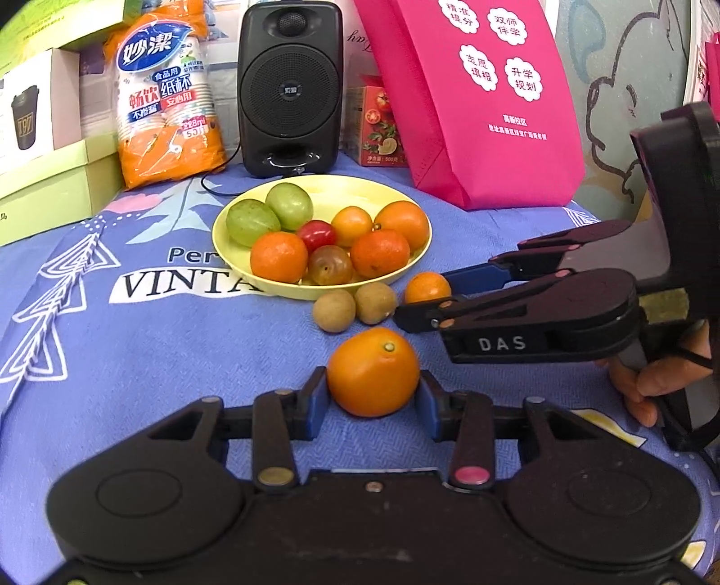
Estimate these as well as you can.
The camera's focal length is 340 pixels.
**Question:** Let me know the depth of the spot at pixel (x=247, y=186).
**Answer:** The depth is 38.6 centimetres.

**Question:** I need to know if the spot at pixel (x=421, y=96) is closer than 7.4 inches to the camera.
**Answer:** No

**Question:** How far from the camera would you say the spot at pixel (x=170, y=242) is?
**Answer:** Roughly 27.2 centimetres.

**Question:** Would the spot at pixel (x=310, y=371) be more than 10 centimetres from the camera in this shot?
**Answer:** Yes

